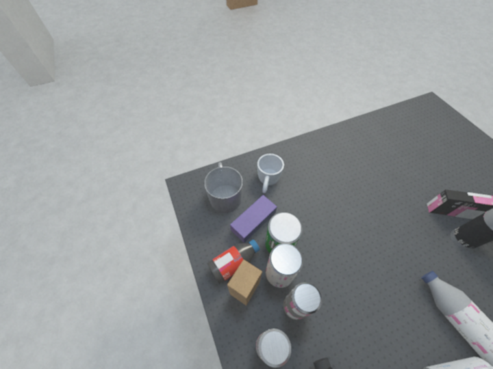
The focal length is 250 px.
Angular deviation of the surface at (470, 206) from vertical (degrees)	0
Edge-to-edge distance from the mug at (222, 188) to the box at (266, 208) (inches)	1.3
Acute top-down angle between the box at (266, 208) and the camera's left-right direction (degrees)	45
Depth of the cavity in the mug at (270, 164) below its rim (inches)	2.4
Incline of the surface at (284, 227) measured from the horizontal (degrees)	0
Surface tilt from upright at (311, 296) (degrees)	90
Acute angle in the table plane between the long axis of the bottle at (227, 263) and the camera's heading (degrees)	56
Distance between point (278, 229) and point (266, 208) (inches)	4.6
